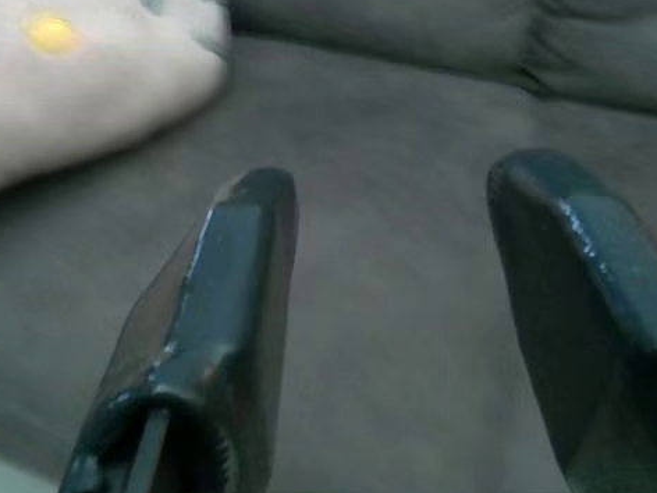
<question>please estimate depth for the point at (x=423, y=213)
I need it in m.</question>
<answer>0.468 meters</answer>
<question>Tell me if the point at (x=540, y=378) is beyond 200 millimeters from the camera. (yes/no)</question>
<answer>No</answer>
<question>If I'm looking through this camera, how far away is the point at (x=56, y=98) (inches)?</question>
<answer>15.9 inches</answer>
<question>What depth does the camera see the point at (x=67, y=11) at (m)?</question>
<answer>0.383 meters</answer>
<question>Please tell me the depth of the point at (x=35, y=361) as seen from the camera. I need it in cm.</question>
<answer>40.1 centimeters</answer>
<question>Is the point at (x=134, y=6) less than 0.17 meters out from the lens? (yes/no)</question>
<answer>No</answer>
